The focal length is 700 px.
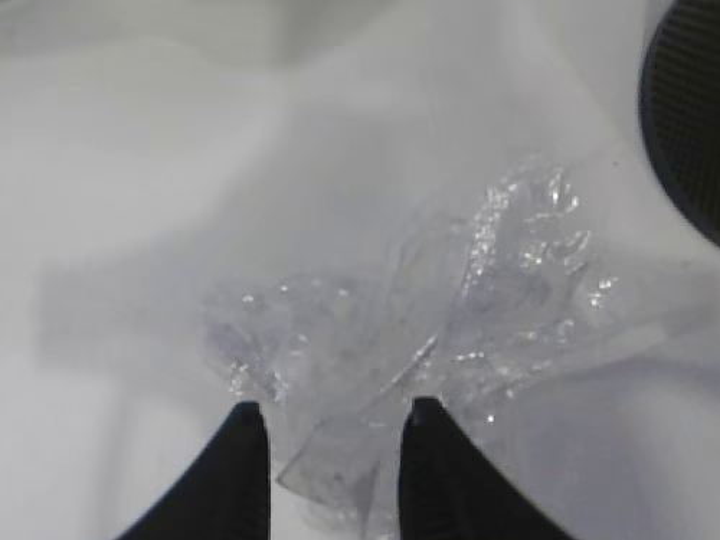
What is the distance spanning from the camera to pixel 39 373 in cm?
16.1

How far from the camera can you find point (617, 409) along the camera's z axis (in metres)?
0.158

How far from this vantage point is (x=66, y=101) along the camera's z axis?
0.549 feet

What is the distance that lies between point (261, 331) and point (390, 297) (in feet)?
0.100

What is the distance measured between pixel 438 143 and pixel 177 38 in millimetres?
67

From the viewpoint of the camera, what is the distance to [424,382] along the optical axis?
158mm

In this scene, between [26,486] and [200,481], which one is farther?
[26,486]

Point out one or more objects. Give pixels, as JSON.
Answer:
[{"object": "crumpled clear plastic sheet", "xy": [450, 314]}]

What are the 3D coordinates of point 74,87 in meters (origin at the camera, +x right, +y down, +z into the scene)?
(-0.068, -0.044, 0.168)

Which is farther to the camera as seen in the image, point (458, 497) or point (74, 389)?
point (74, 389)

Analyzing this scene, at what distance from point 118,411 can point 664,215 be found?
13.1 cm

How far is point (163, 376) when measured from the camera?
0.526 ft

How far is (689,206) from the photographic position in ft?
0.519

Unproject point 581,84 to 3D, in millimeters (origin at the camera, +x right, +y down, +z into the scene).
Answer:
(51, -43, 165)

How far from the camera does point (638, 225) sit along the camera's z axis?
6.38 inches

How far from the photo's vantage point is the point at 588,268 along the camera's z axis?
161 millimetres

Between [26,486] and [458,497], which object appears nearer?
[458,497]

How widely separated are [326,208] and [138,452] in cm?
7.0
